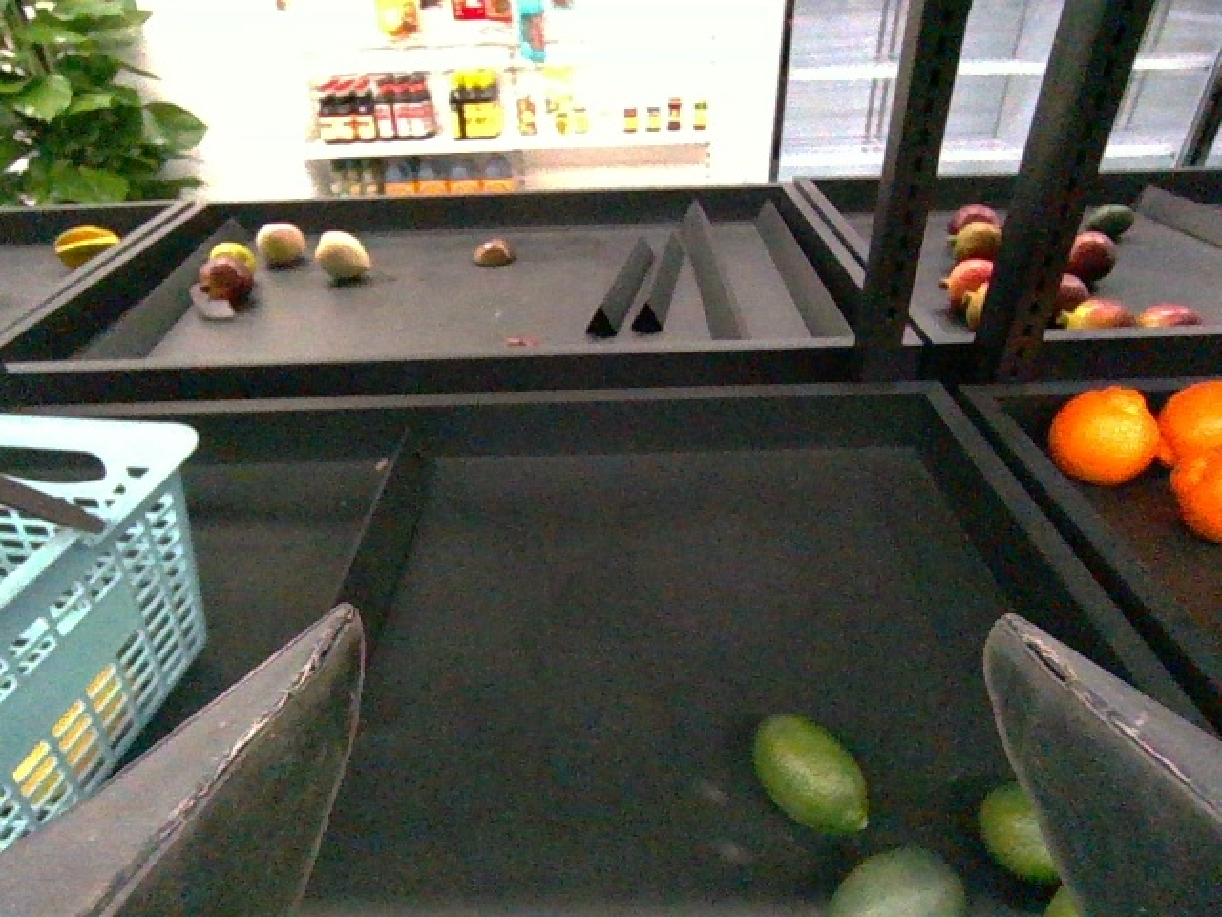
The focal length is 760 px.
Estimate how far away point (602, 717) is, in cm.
56.8
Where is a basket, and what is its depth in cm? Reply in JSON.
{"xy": [100, 610], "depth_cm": 47.5}
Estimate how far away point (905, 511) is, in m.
0.77
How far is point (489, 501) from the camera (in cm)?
79.3
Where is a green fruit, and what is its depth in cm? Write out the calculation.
Location: (808, 772)
Edges: (780, 808), (843, 745)
Size in pixels = sqrt((843 - 780)**2 + (808 - 745)**2) = 89 px
True size ~ 5.6 cm
Depth = focal length * true size / size in pixels = 760 * 5.6 / 89 = 47.8 cm
